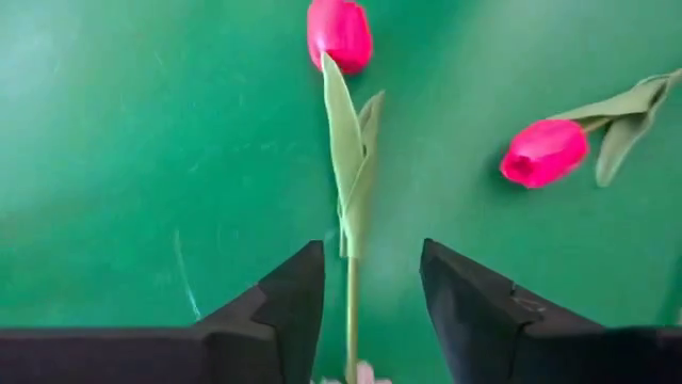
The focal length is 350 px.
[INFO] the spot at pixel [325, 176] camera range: 191 mm
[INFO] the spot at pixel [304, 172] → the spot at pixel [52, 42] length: 166 mm
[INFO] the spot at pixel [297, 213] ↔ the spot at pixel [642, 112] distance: 219 mm
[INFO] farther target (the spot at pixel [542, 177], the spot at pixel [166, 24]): the spot at pixel [166, 24]
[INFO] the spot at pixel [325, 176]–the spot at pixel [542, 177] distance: 114 mm
